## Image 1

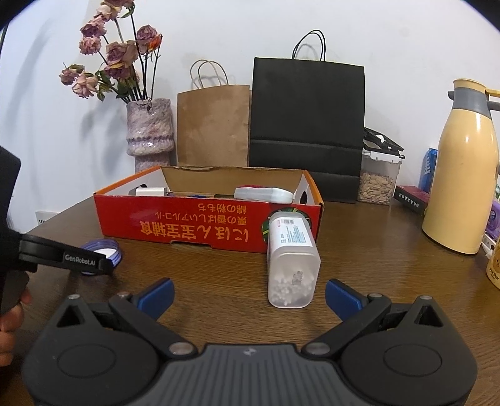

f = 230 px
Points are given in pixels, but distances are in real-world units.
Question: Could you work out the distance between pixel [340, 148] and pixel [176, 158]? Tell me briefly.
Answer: Looks like 45.3 centimeters.

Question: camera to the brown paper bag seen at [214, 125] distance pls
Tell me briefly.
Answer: Depth: 52.4 centimeters.

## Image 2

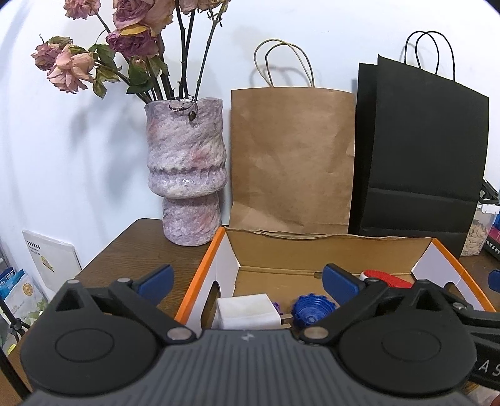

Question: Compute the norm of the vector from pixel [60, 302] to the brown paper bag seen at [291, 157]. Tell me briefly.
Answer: Best guess: 33.8 centimeters.

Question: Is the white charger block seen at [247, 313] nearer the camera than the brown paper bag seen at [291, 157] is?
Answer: yes

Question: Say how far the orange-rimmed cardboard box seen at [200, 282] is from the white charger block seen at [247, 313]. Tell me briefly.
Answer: About 5.2 centimeters, straight-line.

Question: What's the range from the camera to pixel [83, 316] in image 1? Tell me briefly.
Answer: Around 6.1 centimeters.

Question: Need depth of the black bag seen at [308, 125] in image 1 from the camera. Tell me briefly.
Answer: About 45.3 centimeters from the camera.

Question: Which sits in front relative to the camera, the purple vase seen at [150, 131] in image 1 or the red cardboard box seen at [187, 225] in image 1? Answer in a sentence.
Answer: The red cardboard box is in front.

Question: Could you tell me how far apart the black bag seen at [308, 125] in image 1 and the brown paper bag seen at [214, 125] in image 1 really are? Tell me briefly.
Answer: 22.5 centimeters

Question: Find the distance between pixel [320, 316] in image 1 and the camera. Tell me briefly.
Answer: Somewhere near 19.2 centimeters.

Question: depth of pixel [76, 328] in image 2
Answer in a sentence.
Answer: I'd say 4.9 centimeters.

